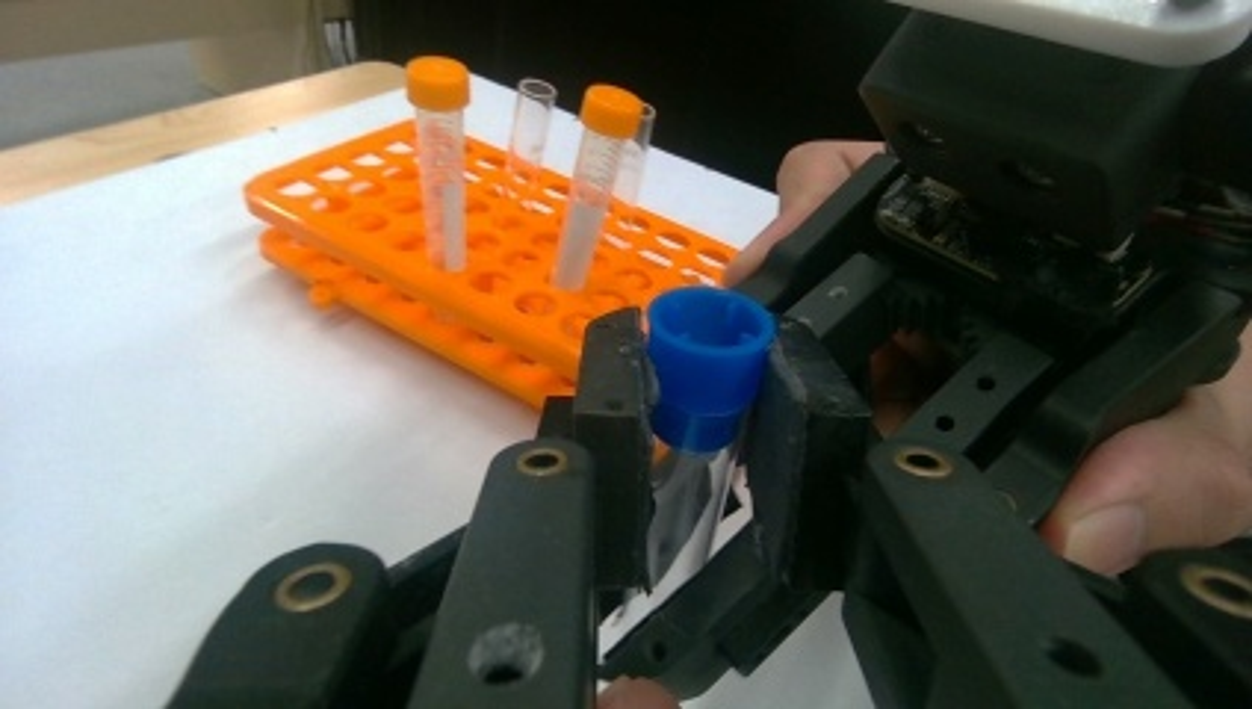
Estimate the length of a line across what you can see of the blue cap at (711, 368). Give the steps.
Real span ~ 2.7 cm
Edges: (711, 288), (711, 450)
Apparent span = 450 - 288 = 162 px
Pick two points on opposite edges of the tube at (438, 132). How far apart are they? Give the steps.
Real span ~ 8.1 cm
Edges: (438, 57), (438, 267)
Apparent span = 267 - 57 = 210 px
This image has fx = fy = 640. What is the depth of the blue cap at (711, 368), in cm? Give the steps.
Distance from the camera = focal length * real span / apparent span = 640 * 2.7 / 162 = 10.7 cm
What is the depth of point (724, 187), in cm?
47.9
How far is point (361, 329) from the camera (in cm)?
30.4
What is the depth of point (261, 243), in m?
0.307
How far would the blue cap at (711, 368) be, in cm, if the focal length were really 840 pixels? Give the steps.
Distance from the camera = focal length * real span / apparent span = 840 * 2.7 / 162 = 14.0 cm
